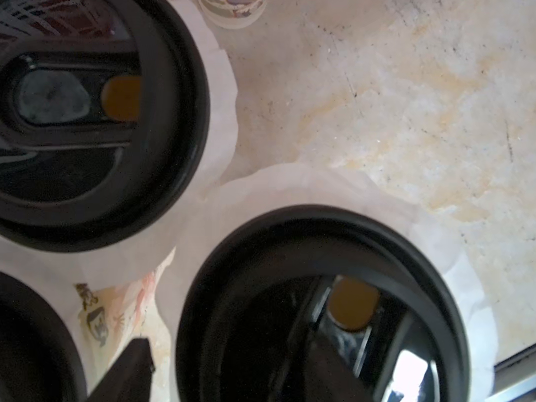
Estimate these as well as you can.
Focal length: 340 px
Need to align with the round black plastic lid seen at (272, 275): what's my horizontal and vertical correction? The offset is 13 millimeters to the right and 22 millimeters up.
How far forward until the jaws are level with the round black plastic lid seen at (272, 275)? About 7 millimeters, forward only.
